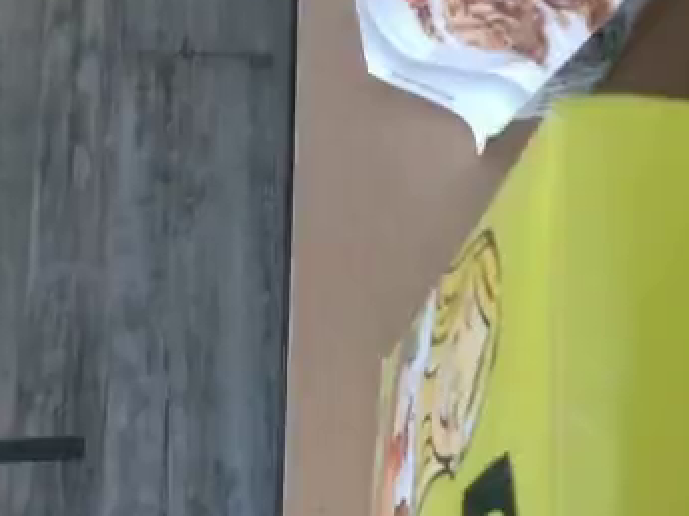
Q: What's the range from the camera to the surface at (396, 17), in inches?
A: 11.0 inches
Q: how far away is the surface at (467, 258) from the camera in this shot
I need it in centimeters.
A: 18.5 centimeters
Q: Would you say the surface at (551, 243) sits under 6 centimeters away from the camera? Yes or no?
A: no
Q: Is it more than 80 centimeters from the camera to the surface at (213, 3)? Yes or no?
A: yes
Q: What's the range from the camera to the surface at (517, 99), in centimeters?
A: 27.0 centimeters
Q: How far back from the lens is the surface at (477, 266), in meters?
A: 0.174 meters
